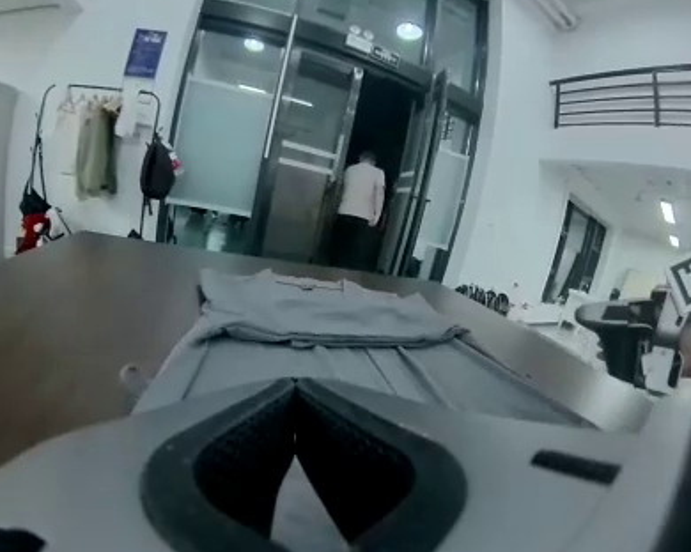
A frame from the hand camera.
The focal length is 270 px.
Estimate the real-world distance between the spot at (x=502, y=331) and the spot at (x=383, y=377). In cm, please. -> 46.1 cm.
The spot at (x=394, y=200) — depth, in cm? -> 301.1 cm.
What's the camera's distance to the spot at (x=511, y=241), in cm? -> 356.1 cm.
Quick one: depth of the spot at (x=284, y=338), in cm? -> 33.9 cm.
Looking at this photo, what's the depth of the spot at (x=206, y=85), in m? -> 1.886 m.
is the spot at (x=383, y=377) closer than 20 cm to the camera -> No.
